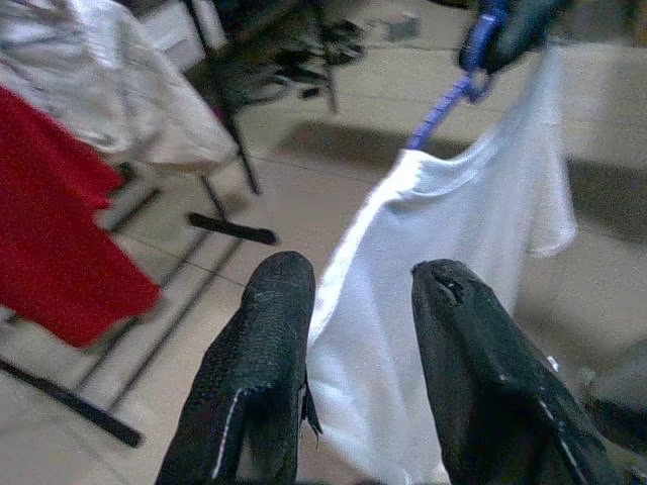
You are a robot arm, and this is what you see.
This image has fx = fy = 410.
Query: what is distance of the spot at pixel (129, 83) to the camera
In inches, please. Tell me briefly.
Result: From the lens, the spot at pixel (129, 83) is about 34.4 inches away.
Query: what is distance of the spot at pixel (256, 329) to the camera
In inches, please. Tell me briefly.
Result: From the lens, the spot at pixel (256, 329) is about 2.5 inches away.
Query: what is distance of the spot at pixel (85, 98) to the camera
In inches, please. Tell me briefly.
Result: From the lens, the spot at pixel (85, 98) is about 35.0 inches away.
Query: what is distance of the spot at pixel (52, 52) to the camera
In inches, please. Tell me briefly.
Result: From the lens, the spot at pixel (52, 52) is about 31.9 inches away.
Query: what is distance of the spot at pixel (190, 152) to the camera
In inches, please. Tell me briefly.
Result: From the lens, the spot at pixel (190, 152) is about 39.0 inches away.
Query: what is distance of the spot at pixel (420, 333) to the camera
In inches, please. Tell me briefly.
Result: From the lens, the spot at pixel (420, 333) is about 3.3 inches away.
